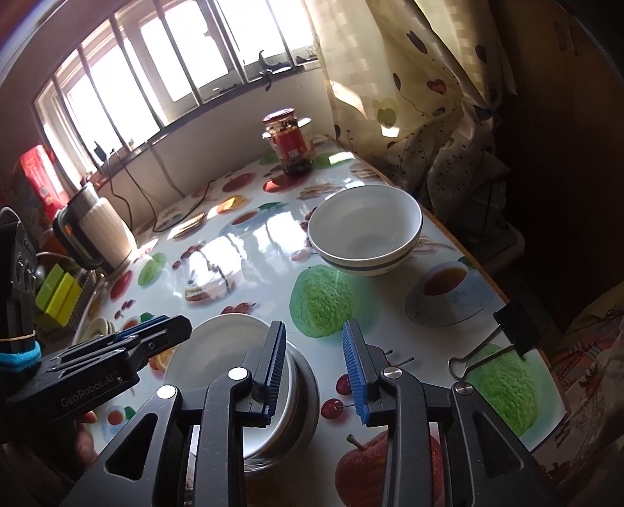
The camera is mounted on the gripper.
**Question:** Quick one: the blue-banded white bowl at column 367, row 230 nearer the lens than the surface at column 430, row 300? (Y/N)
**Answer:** N

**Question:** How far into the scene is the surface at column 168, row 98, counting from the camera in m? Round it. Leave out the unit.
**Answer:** 0.51

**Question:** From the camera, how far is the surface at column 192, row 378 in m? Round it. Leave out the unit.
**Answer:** 0.16

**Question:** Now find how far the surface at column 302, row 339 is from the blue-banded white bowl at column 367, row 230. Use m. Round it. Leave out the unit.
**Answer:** 0.13

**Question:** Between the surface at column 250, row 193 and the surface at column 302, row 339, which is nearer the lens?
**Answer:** surface at column 302, row 339

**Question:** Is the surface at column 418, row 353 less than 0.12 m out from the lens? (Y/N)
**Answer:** N

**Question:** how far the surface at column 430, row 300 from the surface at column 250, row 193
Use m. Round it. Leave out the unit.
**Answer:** 0.41

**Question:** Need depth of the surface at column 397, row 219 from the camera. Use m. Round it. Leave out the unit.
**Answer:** 0.23

